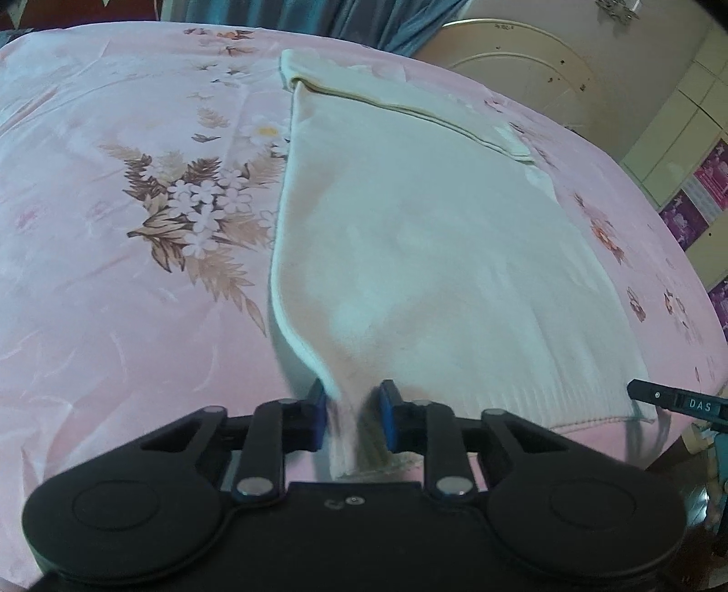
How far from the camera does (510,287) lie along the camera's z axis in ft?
0.780

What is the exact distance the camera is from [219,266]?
17.0cm

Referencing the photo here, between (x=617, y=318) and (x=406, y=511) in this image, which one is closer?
(x=406, y=511)

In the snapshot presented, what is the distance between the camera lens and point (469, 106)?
1.662 ft

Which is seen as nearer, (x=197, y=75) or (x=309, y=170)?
(x=309, y=170)

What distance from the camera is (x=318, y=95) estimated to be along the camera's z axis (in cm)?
33.4

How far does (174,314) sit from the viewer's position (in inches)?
5.79

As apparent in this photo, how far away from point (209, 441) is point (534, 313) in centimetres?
23.4

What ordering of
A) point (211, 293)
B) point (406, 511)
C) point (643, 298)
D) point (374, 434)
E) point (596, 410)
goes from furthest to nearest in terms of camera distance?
point (643, 298) > point (596, 410) > point (211, 293) > point (374, 434) > point (406, 511)

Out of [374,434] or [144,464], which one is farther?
[374,434]

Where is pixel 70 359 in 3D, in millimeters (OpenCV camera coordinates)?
(-132, 23, 114)

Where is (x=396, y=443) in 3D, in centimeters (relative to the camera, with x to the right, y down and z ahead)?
(1.3, 4.5, 10.7)

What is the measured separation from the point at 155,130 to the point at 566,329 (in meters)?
0.377

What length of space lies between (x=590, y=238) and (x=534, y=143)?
28.8 centimetres

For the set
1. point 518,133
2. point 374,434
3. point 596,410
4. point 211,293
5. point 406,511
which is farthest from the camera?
point 518,133

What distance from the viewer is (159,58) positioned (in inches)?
12.05

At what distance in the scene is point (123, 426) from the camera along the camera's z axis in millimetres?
109

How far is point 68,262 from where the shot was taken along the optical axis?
0.136 metres

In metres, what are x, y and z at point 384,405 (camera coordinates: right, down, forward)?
(0.011, 0.037, 0.127)

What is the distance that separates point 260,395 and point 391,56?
2.321ft

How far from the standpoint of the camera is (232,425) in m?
0.093

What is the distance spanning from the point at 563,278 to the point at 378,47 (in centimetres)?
169.1

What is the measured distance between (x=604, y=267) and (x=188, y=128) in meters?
0.485
